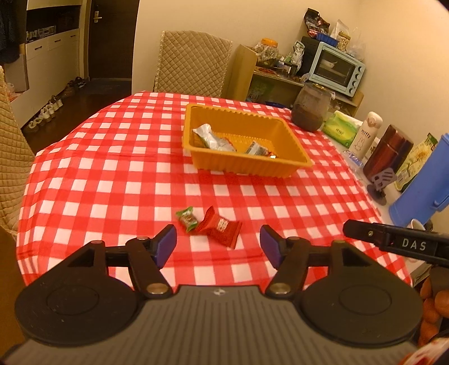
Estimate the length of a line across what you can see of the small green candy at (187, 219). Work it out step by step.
Real size ~ 3.6 cm
Edges: (183, 209), (192, 230)
Size in pixels = sqrt((192 - 183)**2 + (230 - 209)**2) = 23 px
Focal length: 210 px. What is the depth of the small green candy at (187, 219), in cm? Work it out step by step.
Distance from the camera = focal length * real size / size in pixels = 210 * 3.6 / 23 = 32.9 cm
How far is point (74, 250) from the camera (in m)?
0.243
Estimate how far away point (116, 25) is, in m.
2.089
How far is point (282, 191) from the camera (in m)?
0.434
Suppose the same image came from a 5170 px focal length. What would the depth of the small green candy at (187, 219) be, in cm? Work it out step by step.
Distance from the camera = focal length * real size / size in pixels = 5170 * 3.6 / 23 = 809.2 cm
